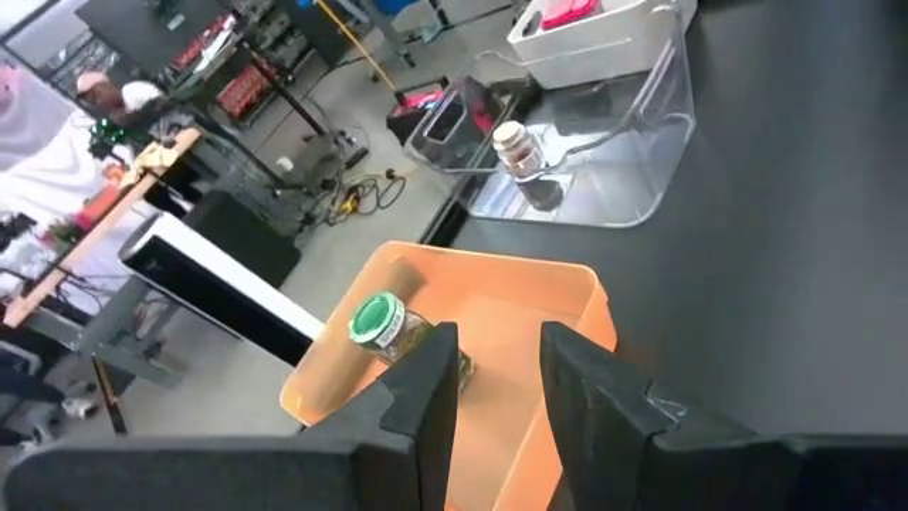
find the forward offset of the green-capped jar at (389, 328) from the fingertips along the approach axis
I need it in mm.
That'd be 193 mm.
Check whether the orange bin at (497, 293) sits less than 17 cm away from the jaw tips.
No
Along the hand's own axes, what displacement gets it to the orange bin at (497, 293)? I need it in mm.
Measured from the fingertips in gripper coordinates, the orange bin at (497, 293) lies 24 mm to the right, 116 mm down and 287 mm forward.
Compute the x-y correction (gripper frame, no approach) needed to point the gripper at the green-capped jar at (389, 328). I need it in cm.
You'd move 5.9 cm to the left and 10.2 cm down.
